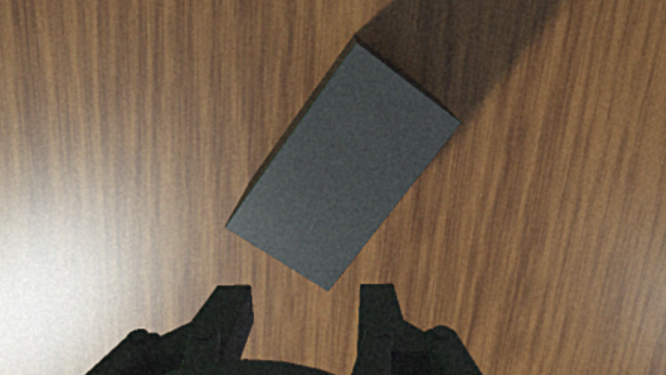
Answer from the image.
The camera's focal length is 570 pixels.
Could you figure out which of the block @ column 342, row 165 and the point at column 203, row 287 is farther away? -> the point at column 203, row 287
Is the distance from the camera to the point at column 547, row 212 smaller than the distance from the camera to the point at column 256, row 232? Return a boolean. -> false
Say which is more distant from the camera: the point at column 277, row 168 or the point at column 150, row 247. -> the point at column 150, row 247
what is distance of the point at column 474, row 100 to the camera
(in inches) -> 11.9 in
What is the depth value of the point at column 205, row 139, in inches? -> 12.3 in
